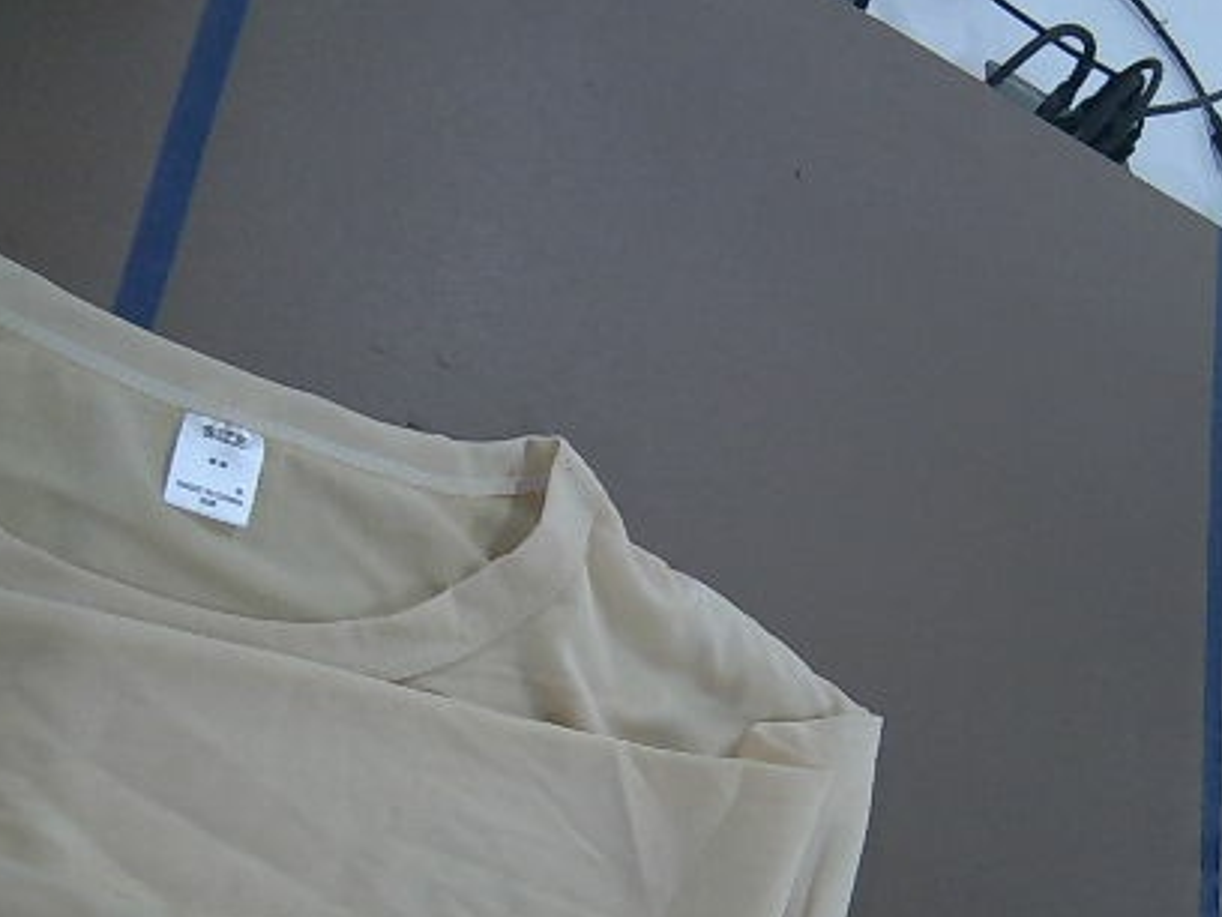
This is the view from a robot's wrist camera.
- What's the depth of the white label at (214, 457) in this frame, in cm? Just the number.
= 34.4
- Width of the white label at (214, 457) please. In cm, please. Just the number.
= 2.0
